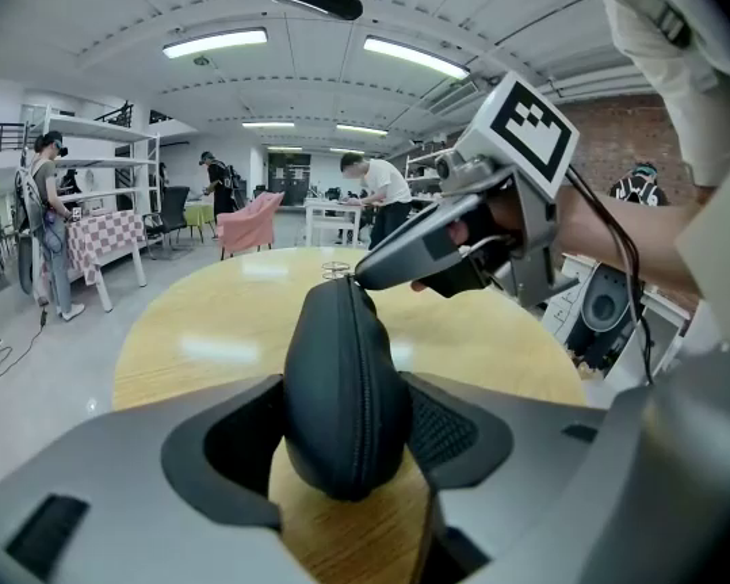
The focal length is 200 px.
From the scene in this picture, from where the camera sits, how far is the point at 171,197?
177.5cm

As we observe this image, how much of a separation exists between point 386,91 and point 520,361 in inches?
170.68

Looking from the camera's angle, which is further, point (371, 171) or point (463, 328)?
point (371, 171)

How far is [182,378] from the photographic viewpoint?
0.129m

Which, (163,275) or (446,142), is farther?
(446,142)

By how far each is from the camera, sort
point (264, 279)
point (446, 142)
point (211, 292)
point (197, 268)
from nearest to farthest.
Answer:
point (211, 292) → point (264, 279) → point (197, 268) → point (446, 142)

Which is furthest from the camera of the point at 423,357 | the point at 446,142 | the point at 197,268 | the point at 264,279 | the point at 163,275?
the point at 446,142

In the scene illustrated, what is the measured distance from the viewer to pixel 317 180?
5.083 metres

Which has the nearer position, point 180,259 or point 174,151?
point 180,259

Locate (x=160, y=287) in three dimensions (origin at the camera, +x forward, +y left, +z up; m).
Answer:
(1.440, 1.985, 0.003)

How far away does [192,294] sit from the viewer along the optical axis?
0.237 m

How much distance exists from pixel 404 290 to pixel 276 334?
22.6 centimetres

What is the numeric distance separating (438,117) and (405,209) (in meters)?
3.219

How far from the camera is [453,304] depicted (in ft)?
1.097

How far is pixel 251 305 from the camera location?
0.246m

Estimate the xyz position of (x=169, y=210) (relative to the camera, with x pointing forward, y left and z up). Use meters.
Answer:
(1.845, 2.519, 1.034)

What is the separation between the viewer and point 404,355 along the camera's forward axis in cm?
21.7

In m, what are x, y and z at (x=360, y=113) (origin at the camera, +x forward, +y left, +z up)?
(3.694, -0.010, 4.049)

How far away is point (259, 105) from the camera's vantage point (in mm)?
3040

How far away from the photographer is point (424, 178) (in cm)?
367.6

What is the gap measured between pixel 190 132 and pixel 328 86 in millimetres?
4188

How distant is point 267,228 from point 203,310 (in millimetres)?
2155

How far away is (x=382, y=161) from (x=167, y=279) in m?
2.641
